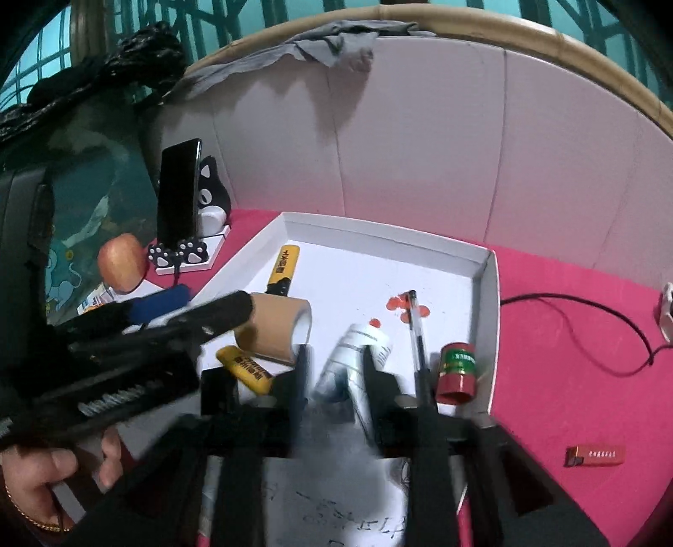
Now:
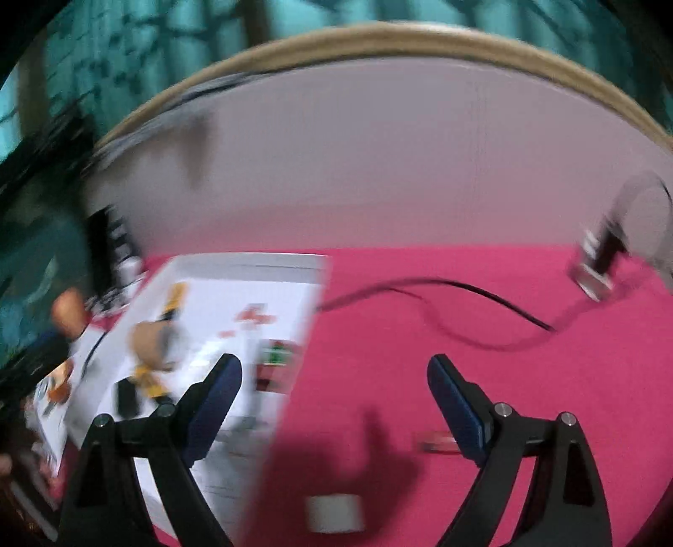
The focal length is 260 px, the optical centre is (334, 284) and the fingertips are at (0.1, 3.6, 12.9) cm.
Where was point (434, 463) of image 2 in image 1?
[583, 477]
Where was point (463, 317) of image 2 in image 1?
[594, 338]
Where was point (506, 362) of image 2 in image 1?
[622, 387]
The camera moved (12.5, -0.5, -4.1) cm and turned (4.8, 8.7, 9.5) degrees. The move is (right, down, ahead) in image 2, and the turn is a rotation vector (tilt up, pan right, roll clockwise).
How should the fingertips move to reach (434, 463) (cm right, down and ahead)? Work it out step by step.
In image 1: (583, 477)
Lens distortion: too large to triangulate
Estimated depth ≈ 15.0 cm
Right of the camera ≈ 7.6 cm
Down from the camera ≈ 13.5 cm
Offset = (right, down, depth) - fingertips = (7.6, 13.5, 15.0) - (0.1, 3.6, 12.9) = (7.5, 9.9, 2.1) cm
Between the fingers? no
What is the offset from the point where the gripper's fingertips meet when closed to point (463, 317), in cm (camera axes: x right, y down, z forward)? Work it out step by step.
In image 1: (594, 338)
Lens distortion: too large to triangulate
Estimated depth ≈ 24.7 cm
Right of the camera ≈ 13.6 cm
Down from the camera ≈ 3.4 cm
Offset = (right, down, depth) - fingertips = (13.6, 3.4, 24.7) - (0.1, 3.6, 12.9) = (13.5, -0.2, 11.8) cm
Between the fingers? no
